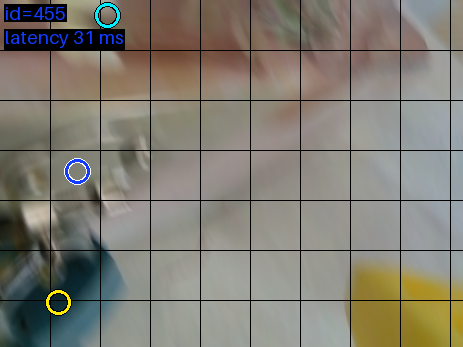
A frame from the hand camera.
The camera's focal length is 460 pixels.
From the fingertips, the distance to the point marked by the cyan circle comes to 2.3 inches.
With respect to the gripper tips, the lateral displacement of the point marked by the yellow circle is 0.9 inches left.
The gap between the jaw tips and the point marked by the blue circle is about 1.7 inches.
